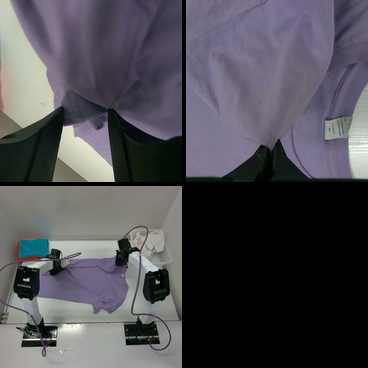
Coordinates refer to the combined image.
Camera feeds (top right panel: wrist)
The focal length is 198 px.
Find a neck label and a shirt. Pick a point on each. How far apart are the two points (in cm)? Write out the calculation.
Neck label: pixel (338, 127), depth: about 23.5 cm
Shirt: pixel (215, 74), depth: about 23.3 cm
Gap across the image: about 15.9 cm
Depth gap = 23.5 - 23.3 = 0.2 cm
Distance = sqrt(gap across the image^2 + depth gap^2) = sqrt(15.9^2 + 0.2^2) = 15.9 cm
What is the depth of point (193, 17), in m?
0.219
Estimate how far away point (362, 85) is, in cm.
21.6
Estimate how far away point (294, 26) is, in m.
0.192
